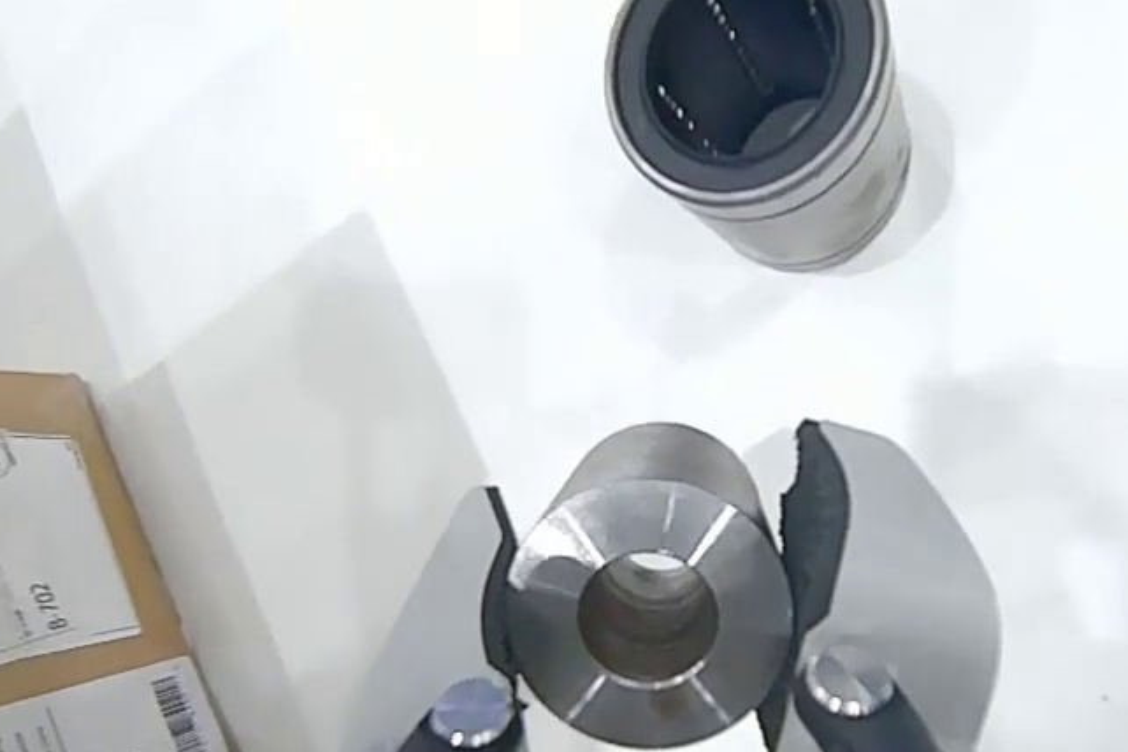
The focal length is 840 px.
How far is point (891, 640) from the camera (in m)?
0.09
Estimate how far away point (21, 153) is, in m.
0.31
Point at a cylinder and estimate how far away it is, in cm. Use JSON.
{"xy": [752, 78], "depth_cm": 18.8}
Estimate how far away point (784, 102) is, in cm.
20.6
